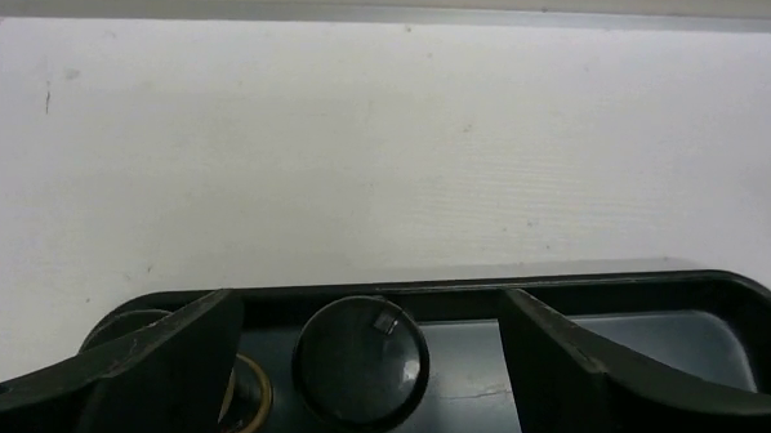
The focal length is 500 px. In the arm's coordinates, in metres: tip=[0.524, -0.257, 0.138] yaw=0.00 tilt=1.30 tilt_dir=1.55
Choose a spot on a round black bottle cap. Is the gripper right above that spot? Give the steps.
Round black bottle cap: at (361, 362)
Spot straight below the gripper: (366, 306)
Gap right in the image ~ -0.001 m
Gap up in the image ~ -0.017 m
Image right, in the arm's axes = (cos(yaw), sin(yaw)) = (cos(0.00), sin(0.00)) = (1.000, 0.000)
Image up, in the arm's axes = (-sin(yaw), cos(yaw)) = (0.000, 1.000)
Move = gap right * image right + gap up * image up = -0.001 * (1.000, 0.000) + (-0.017) * (0.000, 1.000) = (-0.001, -0.017) m
New position = tip + move = (0.524, -0.257) + (-0.001, -0.017) = (0.523, -0.274) m
Length of the move = sqrt((-0.001)**2 + (-0.017)**2) = 0.017 m
Lined up (within 0.02 m)? 0.017 < 0.02, so yes
